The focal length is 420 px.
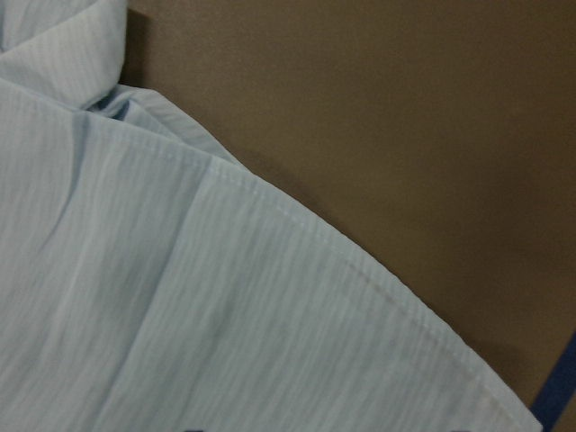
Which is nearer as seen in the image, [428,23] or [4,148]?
[428,23]

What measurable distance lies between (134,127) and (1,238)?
0.274ft

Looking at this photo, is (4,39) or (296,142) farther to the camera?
(4,39)

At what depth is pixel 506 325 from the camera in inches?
6.00

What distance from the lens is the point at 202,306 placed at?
6.77 inches

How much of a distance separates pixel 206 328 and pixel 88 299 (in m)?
0.056

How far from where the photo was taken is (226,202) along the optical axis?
170 mm

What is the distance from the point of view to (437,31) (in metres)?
0.159

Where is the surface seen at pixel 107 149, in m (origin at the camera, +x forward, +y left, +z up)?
(0.179, 0.078, 0.028)

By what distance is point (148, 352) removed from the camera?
6.93 inches

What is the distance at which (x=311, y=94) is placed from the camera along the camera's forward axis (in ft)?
0.550

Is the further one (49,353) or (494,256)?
(49,353)

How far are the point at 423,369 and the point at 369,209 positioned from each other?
0.208 feet

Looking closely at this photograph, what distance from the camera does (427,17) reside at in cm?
15.9

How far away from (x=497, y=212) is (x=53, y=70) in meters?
0.198

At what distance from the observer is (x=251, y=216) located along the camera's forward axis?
0.553ft

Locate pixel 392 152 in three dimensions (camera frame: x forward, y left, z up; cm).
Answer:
(16.1, -4.0, 2.4)

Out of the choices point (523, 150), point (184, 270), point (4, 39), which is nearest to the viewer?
point (523, 150)

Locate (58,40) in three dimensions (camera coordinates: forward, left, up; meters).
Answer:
(0.188, 0.105, 0.079)

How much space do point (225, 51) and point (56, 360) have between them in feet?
0.505

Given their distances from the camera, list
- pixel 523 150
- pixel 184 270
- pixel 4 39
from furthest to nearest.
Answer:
pixel 4 39 → pixel 184 270 → pixel 523 150

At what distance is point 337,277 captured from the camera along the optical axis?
0.162 m

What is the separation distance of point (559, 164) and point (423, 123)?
5.0 cm
